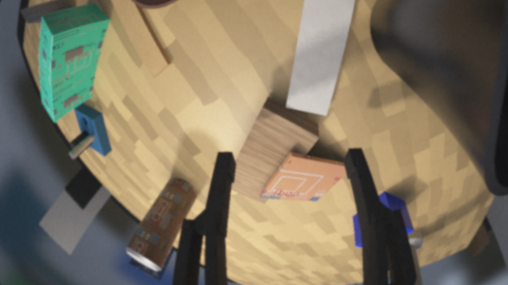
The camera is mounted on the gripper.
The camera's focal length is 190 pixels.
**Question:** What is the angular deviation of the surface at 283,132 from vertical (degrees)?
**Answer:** 90 deg

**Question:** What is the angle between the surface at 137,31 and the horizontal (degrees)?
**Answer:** 0 deg

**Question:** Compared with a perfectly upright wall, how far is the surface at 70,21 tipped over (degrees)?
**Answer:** 0 deg

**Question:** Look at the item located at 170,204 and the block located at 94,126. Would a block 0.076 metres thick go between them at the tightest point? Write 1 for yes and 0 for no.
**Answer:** 1

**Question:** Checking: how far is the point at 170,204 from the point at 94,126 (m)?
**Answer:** 0.179 metres

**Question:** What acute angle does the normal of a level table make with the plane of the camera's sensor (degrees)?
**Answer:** 52 deg

